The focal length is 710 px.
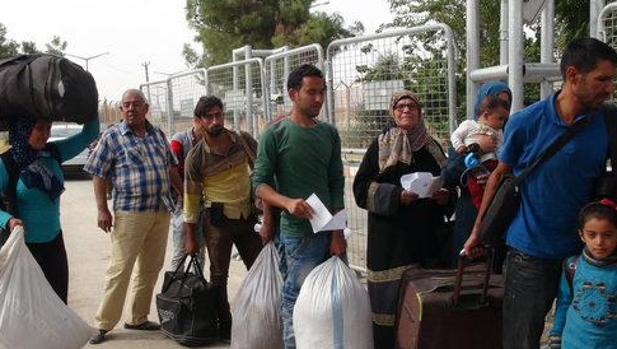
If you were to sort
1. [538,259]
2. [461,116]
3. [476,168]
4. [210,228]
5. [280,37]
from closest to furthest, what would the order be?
1. [538,259]
2. [476,168]
3. [210,228]
4. [461,116]
5. [280,37]

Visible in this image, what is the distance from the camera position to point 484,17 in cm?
1720

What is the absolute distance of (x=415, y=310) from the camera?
3.50 metres

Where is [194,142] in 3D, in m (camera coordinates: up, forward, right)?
(0.26, 5.63, -0.91)

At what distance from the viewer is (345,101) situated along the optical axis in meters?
5.81

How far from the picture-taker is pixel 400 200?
12.4 feet

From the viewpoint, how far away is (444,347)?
3486 mm

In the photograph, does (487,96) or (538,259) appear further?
(487,96)

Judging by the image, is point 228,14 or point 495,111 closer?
point 495,111

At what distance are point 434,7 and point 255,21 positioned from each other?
9456mm

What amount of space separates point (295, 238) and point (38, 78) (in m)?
1.64

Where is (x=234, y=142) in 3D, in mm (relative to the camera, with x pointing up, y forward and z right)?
(226, 4943, -514)

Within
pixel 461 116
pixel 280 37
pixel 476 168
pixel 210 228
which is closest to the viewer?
pixel 476 168

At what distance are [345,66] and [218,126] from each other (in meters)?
1.40

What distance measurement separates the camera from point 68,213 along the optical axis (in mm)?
12251

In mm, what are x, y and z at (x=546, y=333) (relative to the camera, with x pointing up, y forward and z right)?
(-1091, 4993, 1635)

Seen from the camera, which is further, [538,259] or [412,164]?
[412,164]

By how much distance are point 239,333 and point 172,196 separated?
5.19ft

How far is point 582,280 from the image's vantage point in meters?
2.91

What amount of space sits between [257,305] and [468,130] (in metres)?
1.55

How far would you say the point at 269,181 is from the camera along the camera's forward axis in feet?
12.6

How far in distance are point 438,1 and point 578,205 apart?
60.3ft

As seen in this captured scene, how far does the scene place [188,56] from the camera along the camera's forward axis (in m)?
39.0
